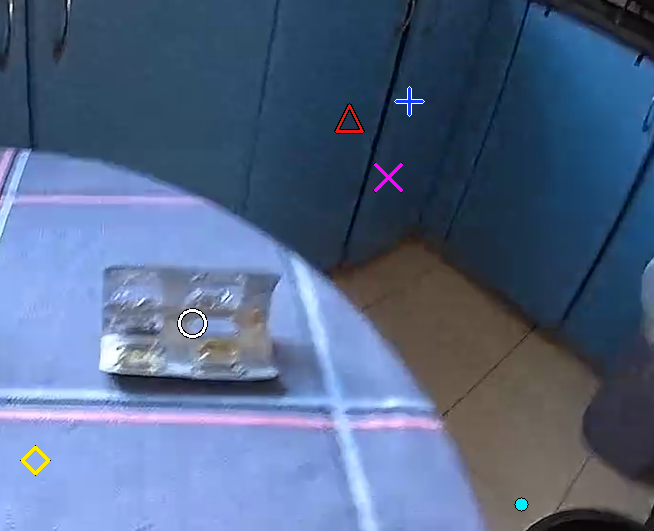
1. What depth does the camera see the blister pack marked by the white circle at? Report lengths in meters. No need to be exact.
Depth: 0.24m.
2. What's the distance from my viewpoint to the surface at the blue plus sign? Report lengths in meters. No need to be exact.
Somewhere near 1.21m.
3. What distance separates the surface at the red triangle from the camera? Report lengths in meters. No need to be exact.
It's 1.09m away.
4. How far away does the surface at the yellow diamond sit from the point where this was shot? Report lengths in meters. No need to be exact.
0.18m.
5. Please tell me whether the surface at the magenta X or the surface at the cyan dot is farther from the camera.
That's the surface at the magenta X.
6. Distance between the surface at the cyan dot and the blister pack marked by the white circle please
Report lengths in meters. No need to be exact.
Just about 0.97m.
